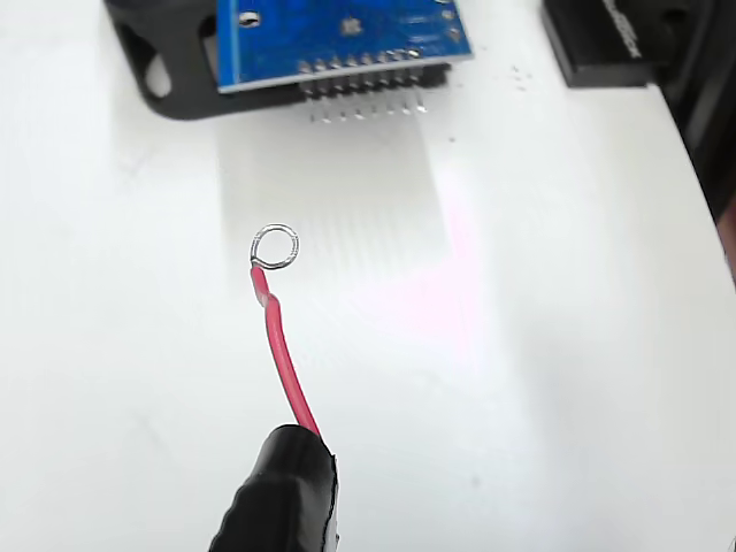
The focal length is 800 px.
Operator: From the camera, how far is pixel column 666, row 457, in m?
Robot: 0.276
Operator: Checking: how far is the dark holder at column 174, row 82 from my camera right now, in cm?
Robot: 32.2
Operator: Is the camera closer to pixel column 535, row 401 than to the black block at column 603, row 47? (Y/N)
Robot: Y
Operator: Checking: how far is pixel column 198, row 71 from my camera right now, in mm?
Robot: 319
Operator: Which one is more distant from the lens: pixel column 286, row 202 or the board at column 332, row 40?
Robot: pixel column 286, row 202
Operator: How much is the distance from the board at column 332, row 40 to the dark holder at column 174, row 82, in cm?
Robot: 9.4
